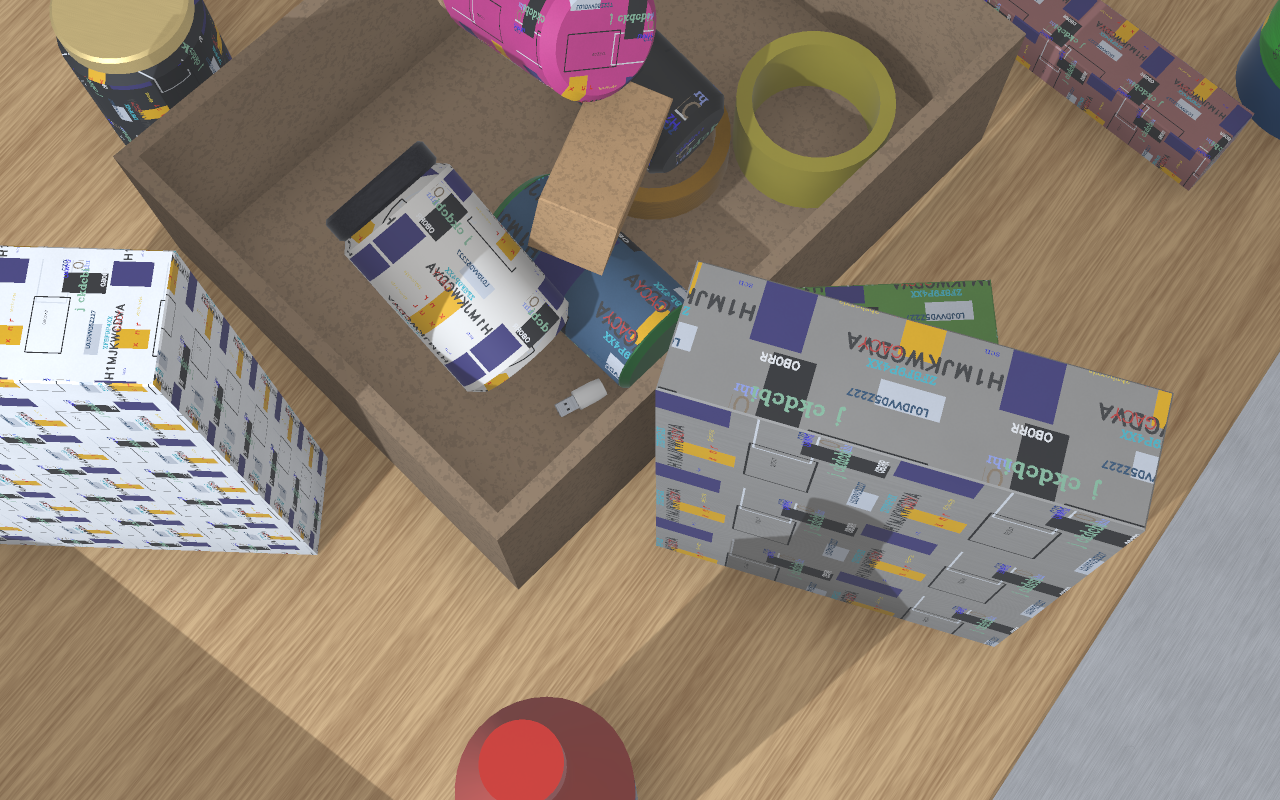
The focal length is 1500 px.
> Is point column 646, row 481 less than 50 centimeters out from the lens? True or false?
False.
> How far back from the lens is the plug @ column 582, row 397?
The depth is 87.1 centimeters.
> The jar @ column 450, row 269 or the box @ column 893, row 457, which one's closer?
The box, I think.
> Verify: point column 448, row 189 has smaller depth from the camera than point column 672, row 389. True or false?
False.
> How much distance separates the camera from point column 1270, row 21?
It's roughly 89.8 centimeters from the lens.
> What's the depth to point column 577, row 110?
Maybe 94.4 centimeters.
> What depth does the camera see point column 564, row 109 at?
It's about 94.5 centimeters away.
